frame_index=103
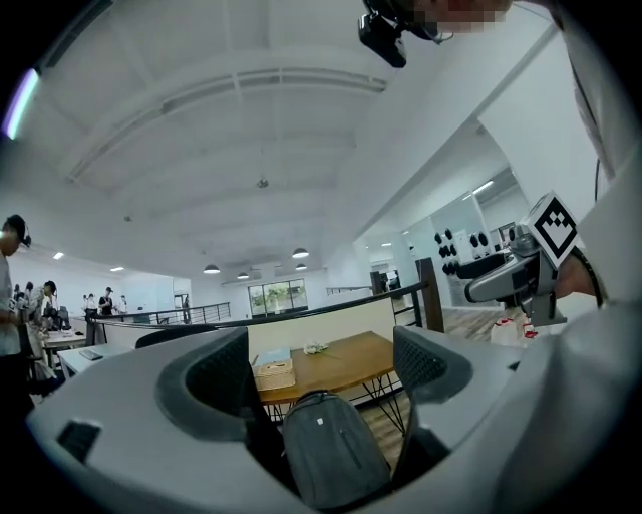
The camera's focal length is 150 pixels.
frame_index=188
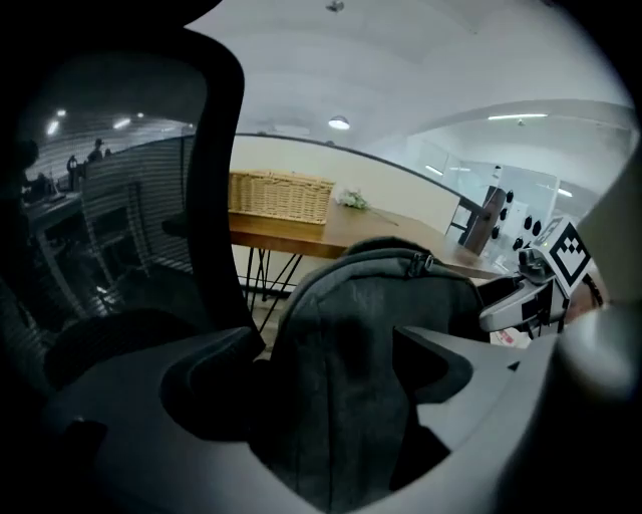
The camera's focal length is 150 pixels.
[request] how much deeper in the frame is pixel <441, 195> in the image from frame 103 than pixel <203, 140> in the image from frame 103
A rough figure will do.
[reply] My estimate is 4 feet.
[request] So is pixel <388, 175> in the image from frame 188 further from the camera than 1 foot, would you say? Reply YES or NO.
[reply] YES.
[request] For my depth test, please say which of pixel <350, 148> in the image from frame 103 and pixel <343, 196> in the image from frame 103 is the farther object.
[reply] Pixel <343, 196> in the image from frame 103 lies farther out.
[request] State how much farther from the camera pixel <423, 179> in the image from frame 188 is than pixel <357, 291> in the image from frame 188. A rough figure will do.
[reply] Something like 2 feet.
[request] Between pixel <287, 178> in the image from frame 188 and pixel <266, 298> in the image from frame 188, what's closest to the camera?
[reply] Pixel <287, 178> in the image from frame 188 is nearer.
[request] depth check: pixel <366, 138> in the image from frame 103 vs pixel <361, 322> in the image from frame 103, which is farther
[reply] Farther: pixel <366, 138> in the image from frame 103
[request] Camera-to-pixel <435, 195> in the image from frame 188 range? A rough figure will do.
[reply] 3 feet, roughly.
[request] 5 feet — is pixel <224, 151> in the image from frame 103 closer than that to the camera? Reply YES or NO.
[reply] NO.
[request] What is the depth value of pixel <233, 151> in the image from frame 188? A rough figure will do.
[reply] 2 feet from the camera.
